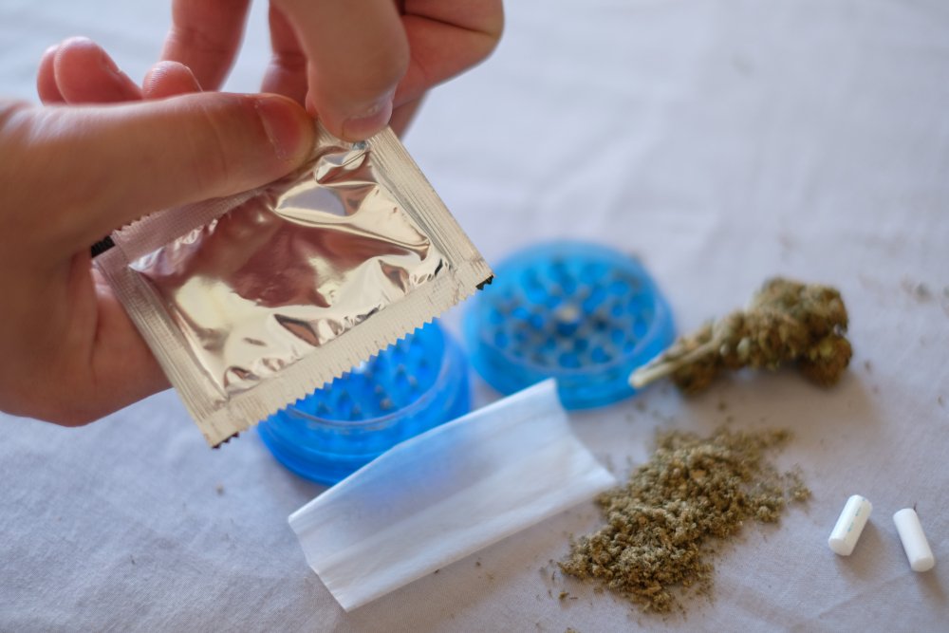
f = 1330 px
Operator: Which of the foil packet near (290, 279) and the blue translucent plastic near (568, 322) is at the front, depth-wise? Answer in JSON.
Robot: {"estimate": "foil packet"}
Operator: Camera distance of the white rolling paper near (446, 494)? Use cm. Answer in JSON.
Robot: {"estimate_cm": 30.0}
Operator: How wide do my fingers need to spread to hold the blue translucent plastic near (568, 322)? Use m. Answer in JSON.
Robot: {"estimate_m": 0.052}
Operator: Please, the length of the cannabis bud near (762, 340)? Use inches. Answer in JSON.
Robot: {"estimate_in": 2.1}
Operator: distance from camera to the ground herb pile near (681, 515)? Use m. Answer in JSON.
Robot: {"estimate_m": 0.288}
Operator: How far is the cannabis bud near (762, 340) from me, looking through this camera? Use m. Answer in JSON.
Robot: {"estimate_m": 0.307}
